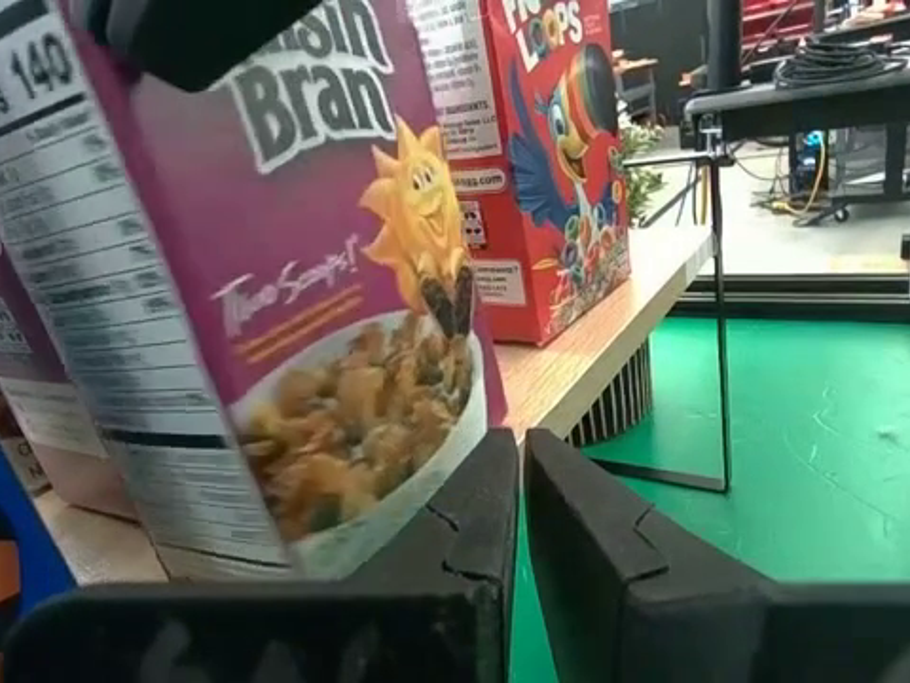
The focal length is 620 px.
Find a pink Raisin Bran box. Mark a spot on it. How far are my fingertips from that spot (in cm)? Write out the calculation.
Where the fingertips would meet: at (521, 454), depth ≈ 11.0 cm
Pink Raisin Bran box: at (228, 219), depth ≈ 8.7 cm
Forward = object depth - fingertip depth = 8.7 - 11.0 = -2.3 cm
Right of the fingertips ≈ -4.4 cm
Down from the fingertips ≈ -3.7 cm
Distance = √(forward² + right² + down²) = √((-2.3)² + (-4.4)² + (-3.7)²) = 6.2 cm
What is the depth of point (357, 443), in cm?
10.7
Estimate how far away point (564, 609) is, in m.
0.077
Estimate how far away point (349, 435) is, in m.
0.106
